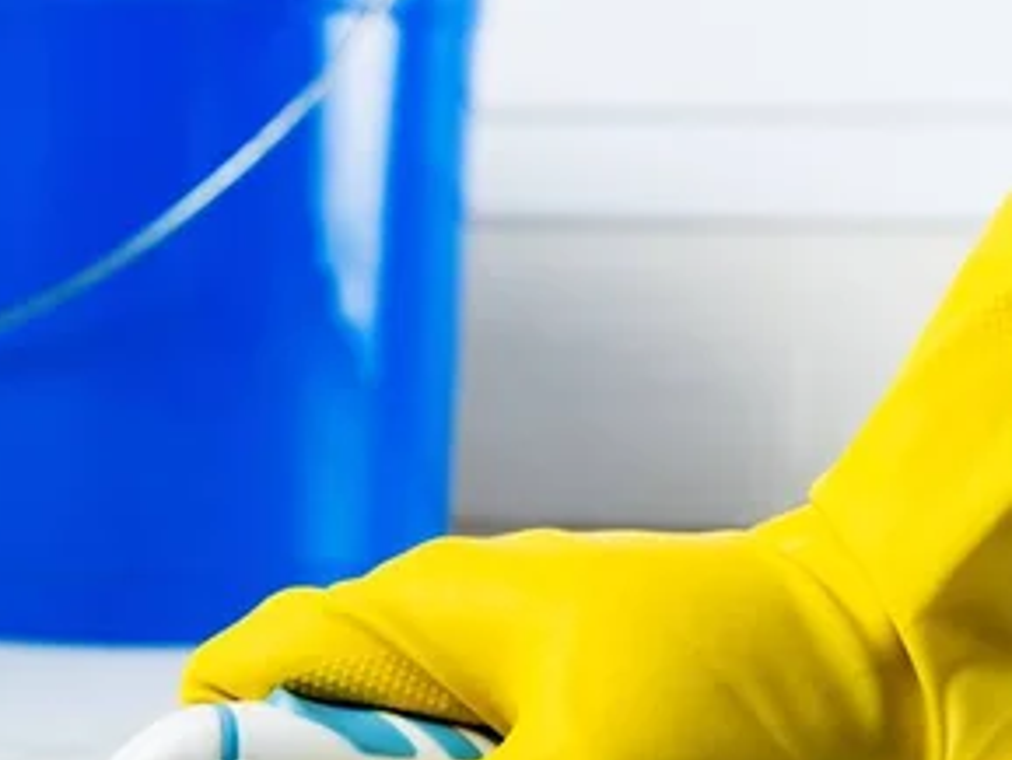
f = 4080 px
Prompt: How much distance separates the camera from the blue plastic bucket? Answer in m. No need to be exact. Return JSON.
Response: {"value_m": 1.3}

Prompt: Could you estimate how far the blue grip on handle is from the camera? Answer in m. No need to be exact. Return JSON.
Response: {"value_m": 0.8}

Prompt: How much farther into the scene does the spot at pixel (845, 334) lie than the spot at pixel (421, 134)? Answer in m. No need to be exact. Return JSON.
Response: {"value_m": 0.2}

